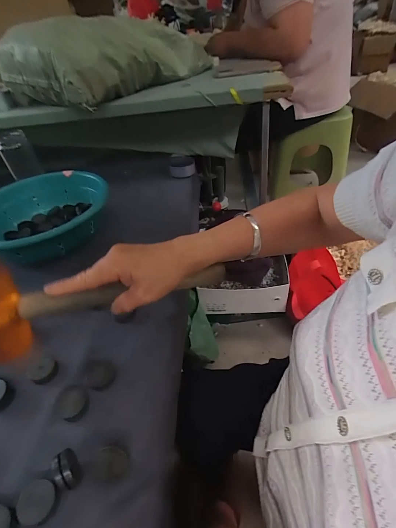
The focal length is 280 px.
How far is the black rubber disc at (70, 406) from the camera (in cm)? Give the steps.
Opposite edges: (72, 385), (72, 422)
Real size ≈ 4.2 cm
Size in the image = 422 - 385 = 37 px
Distance from the camera = focal length × real size / size in the image = 280 × 4.2 / 37 = 31.8 cm
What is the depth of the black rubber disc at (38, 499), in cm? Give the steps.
Opposite edges: (35, 479), (35, 525)
Real size ≈ 4.3 cm
Size in the image = 525 - 479 = 46 px
Distance from the camera = focal length × real size / size in the image = 280 × 4.3 / 46 = 26.2 cm
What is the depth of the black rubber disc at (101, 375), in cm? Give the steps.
Opposite edges: (85, 374), (116, 374)
Real size ≈ 3.9 cm
Size in the image = 116 - 85 = 31 px
Distance from the camera = focal length × real size / size in the image = 280 × 3.9 / 31 = 35.2 cm
